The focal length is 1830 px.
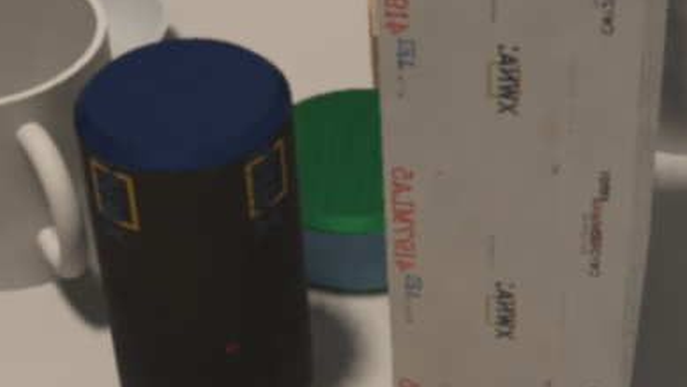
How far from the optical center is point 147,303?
22.21 inches

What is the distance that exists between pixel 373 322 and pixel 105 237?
12.5cm

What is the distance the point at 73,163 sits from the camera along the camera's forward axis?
2.130 feet

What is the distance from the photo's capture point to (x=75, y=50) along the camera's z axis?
0.696m

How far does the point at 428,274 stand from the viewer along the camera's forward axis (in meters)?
0.488

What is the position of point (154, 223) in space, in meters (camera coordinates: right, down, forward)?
(-0.056, 0.009, 0.541)

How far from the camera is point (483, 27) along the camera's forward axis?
43.5 centimetres

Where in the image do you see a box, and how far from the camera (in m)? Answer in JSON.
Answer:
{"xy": [520, 163], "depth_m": 0.458}

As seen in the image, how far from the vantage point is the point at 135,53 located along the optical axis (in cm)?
56.8

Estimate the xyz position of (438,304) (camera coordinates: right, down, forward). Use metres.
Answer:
(0.026, 0.030, 0.494)

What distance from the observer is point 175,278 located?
0.554 m

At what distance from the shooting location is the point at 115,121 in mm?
541
